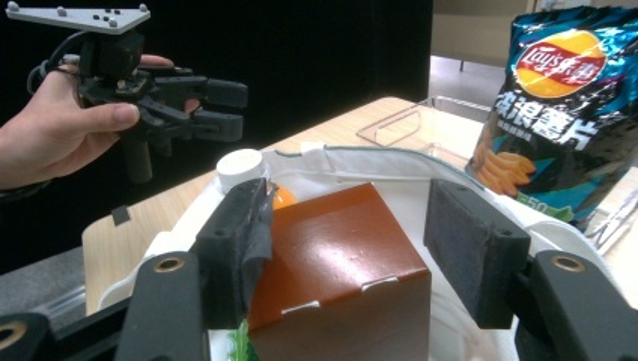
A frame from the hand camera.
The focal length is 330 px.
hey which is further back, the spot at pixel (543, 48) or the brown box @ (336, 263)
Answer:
spot at pixel (543, 48)
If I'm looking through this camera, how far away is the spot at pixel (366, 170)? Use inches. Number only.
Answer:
10.5
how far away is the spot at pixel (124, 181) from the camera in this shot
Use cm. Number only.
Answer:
118.9
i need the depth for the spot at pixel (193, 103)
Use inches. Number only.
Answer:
13.4
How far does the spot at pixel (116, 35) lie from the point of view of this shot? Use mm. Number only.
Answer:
262
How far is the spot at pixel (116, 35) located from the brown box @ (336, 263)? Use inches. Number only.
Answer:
10.5
